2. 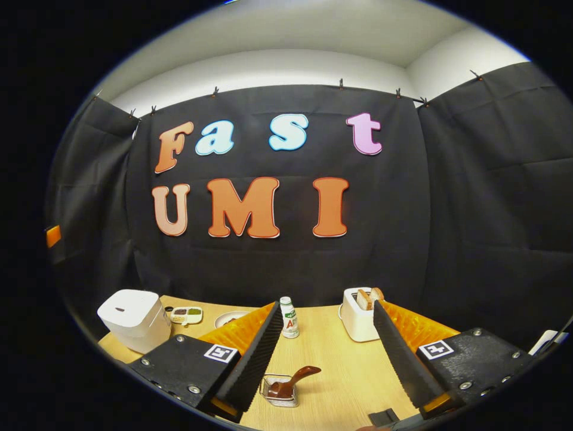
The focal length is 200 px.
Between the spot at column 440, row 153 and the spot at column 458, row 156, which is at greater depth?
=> The spot at column 440, row 153 sits farther back.
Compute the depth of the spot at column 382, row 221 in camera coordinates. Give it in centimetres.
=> Close to 88.1 cm.
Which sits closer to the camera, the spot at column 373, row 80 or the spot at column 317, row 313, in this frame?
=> The spot at column 317, row 313, it seems.
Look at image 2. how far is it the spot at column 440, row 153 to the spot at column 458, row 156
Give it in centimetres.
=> Close to 13.3 cm.
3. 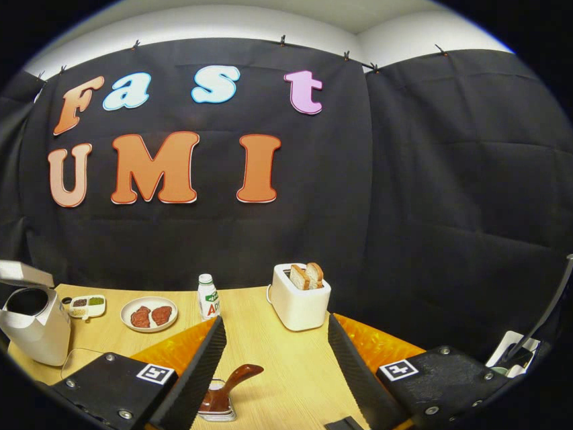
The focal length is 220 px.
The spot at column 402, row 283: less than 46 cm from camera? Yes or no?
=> no
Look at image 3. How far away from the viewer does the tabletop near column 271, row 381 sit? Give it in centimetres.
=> I'd say 32.7 cm.
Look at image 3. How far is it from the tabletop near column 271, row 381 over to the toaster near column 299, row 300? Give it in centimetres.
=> ~24.3 cm
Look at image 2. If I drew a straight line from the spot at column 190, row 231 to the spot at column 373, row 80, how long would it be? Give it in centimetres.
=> It comes to 157.8 cm.
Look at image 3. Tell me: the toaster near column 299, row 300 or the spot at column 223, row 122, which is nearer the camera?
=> The toaster near column 299, row 300, by the look of it.
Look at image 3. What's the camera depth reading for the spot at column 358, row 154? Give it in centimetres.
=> Looks like 98.7 cm.
